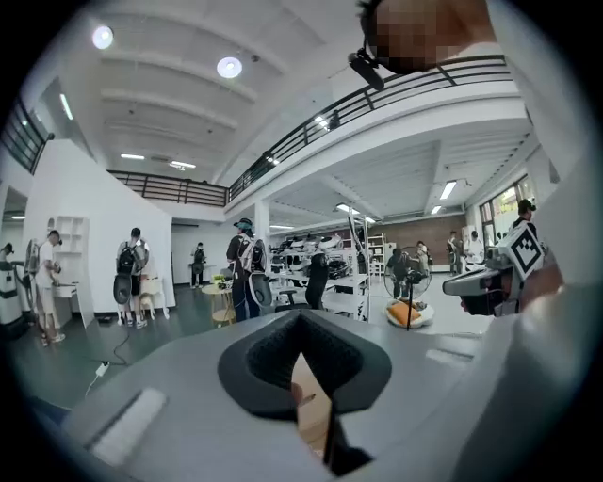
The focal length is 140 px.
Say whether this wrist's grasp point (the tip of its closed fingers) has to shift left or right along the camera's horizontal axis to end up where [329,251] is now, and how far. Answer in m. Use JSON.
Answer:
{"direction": "right", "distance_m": 0.375}

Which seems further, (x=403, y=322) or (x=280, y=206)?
(x=280, y=206)

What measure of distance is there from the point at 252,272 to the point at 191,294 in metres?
3.253

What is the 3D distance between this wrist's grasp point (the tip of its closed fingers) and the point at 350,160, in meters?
2.065

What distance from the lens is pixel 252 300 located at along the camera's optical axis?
5.250 ft

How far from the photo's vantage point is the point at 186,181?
12.019 feet

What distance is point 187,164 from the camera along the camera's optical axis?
5.255 meters

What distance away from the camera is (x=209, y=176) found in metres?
6.339

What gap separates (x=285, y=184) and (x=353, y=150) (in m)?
1.280

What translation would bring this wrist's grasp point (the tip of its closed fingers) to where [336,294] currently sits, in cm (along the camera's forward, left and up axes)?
(236.9, -64.2, -93.4)

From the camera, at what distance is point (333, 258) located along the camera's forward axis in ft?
7.440

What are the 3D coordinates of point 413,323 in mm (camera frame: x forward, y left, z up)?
(1794, -1844, -1371)

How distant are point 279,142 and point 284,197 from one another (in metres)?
1.363

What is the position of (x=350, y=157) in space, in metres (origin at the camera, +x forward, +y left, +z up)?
(1.644, -0.632, 1.080)

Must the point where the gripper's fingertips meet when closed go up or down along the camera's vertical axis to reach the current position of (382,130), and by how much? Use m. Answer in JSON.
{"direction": "up", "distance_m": 1.369}

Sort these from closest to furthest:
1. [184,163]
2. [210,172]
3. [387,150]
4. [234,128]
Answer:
[387,150], [234,128], [184,163], [210,172]

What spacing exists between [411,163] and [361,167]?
969 millimetres

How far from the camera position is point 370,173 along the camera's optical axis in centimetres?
254.8

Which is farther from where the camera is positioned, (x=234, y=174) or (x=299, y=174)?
(x=234, y=174)

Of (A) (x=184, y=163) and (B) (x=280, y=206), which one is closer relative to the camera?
(B) (x=280, y=206)

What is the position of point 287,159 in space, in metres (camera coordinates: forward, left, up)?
(2.261, 0.233, 1.404)

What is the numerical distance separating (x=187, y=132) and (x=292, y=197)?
5117 mm

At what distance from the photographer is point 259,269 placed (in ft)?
5.709

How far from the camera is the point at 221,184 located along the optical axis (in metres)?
6.633

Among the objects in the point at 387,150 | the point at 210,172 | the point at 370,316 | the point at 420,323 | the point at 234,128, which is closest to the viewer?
the point at 387,150

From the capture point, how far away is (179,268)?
12.915 feet

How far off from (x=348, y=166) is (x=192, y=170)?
7556 millimetres
